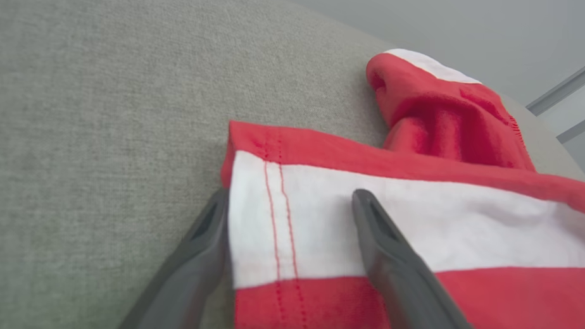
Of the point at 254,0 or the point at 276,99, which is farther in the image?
the point at 254,0

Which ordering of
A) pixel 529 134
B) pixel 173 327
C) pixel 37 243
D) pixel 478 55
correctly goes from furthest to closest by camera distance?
pixel 478 55 > pixel 529 134 > pixel 37 243 > pixel 173 327

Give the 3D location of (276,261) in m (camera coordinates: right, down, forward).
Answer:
(-0.004, 0.029, 0.091)

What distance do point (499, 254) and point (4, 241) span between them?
170mm

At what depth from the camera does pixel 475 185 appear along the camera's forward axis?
0.13m

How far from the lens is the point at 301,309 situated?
0.285 feet

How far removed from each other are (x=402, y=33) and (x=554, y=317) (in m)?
0.68

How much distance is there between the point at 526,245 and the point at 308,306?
108mm

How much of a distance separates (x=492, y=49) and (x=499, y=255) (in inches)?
33.08

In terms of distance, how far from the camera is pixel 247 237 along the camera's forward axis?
0.09 meters

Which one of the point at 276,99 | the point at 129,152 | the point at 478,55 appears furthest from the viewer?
the point at 478,55

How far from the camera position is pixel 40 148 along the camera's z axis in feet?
0.33

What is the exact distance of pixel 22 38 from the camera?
12.1cm

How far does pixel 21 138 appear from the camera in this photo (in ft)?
0.33

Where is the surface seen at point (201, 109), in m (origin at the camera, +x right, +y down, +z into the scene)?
(-0.041, -0.025, 0.142)

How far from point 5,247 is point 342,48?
9.41 inches

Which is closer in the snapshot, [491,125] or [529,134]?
[491,125]

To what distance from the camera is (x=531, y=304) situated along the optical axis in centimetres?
12.2

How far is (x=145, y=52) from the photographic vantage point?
14.7 centimetres

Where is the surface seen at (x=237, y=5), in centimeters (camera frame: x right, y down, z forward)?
(-3.7, -10.9, 21.7)

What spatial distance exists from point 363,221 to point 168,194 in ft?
0.23

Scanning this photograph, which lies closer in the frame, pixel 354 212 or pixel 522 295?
pixel 354 212

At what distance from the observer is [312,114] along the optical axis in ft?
0.58
